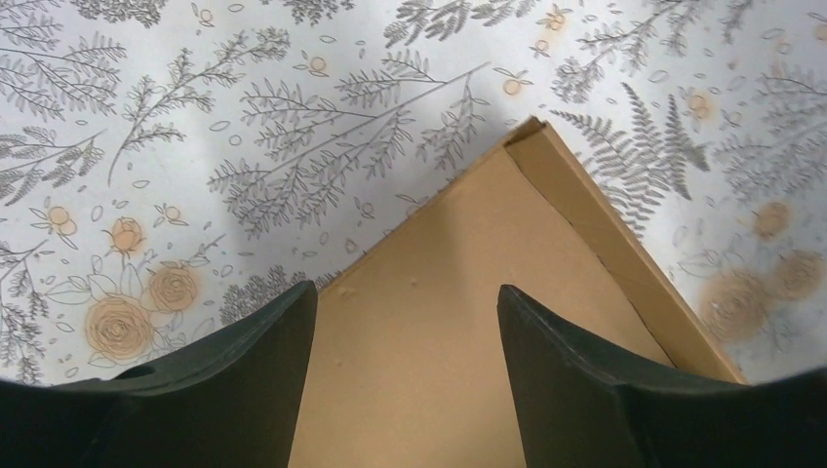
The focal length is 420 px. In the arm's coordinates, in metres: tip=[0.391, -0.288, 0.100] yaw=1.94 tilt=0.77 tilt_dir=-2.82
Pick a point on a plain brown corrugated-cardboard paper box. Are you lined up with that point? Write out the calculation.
Plain brown corrugated-cardboard paper box: at (409, 404)
Spot straight below the gripper: (404, 254)
Error right in the image ~ 0.002 m
Error up in the image ~ -0.091 m
Image right, in the arm's axes = (cos(yaw), sin(yaw)) = (cos(1.94), sin(1.94)) = (-0.361, 0.933)
Image up, in the arm's axes = (-sin(yaw), cos(yaw)) = (-0.933, -0.361)
Move = error right * image right + error up * image up = 0.002 * (-0.361, 0.933) + (-0.091) * (-0.933, -0.361) = (0.084, 0.035) m
Target = tip + move = (0.391, -0.288) + (0.084, 0.035) = (0.475, -0.253) m
Distance to move = sqrt(0.084**2 + 0.035**2) = 0.091 m
Lined up (within 0.02 m)? 0.091 >= 0.02, so no
